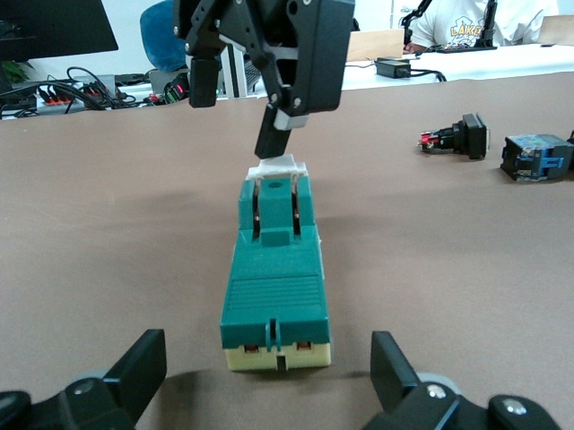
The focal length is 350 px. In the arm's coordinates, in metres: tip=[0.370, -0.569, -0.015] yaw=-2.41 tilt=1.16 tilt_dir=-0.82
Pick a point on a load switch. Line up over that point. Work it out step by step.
Load switch: at (276, 270)
Where the gripper would land: (267, 350)
Gap right in the picture ≈ 0.007 m
Gap up in the picture ≈ 0.015 m
Picture right, in the arm's axes = (cos(yaw), sin(yaw)) = (cos(-2.41), sin(-2.41)) = (-0.744, -0.668)
Picture up, in the arm's axes = (-sin(yaw), cos(yaw)) = (0.668, -0.744)
Move = gap right × picture right + gap up × picture up = 0.007 × (-0.744, -0.668) + 0.015 × (0.668, -0.744) = (0.005, -0.016) m
Goal = tip + move = (0.370, -0.569) + (0.005, -0.016) = (0.375, -0.585) m
Distance to move = √(0.005² + (-0.016)²) = 0.017 m
Lined up before the move (within 0.02 m)? 0.017 < 0.02, so yes
